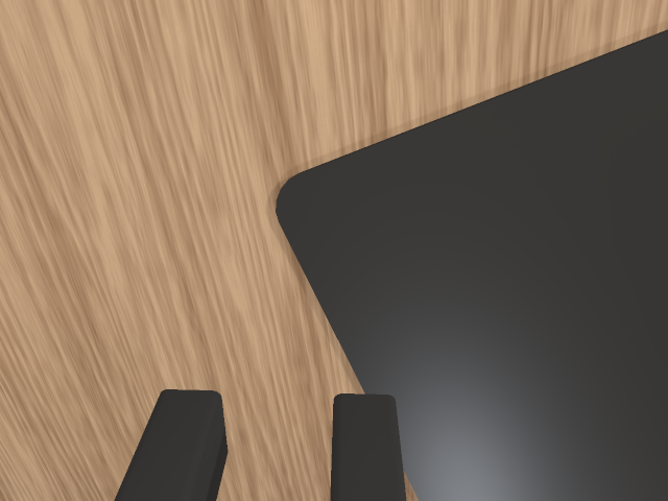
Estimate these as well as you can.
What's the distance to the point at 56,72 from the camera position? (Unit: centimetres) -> Around 12.7 cm.
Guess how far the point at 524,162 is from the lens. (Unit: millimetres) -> Around 136 mm.
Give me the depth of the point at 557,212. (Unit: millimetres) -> Around 143 mm.
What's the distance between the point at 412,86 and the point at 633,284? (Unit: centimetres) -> Around 8.5 cm.
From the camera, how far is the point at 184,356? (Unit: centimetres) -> Around 16.8 cm.
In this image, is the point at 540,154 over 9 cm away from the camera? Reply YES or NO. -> YES.
